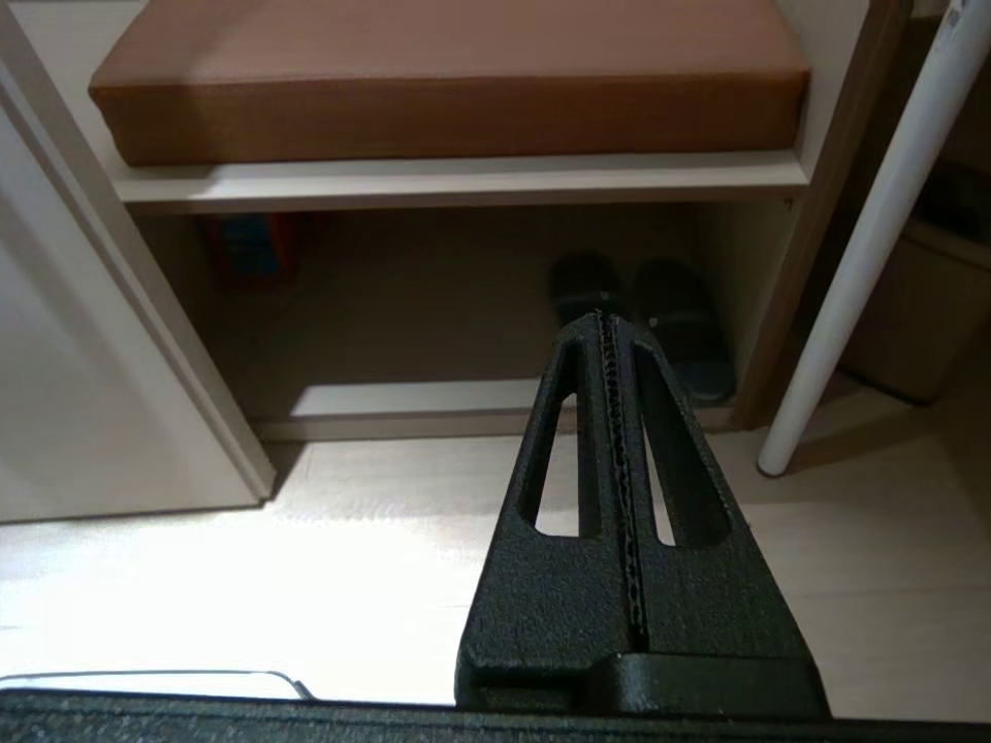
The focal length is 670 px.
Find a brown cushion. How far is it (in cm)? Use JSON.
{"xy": [240, 81], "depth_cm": 61.3}
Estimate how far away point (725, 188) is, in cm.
64.8
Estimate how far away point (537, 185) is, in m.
0.65
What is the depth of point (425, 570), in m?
0.85
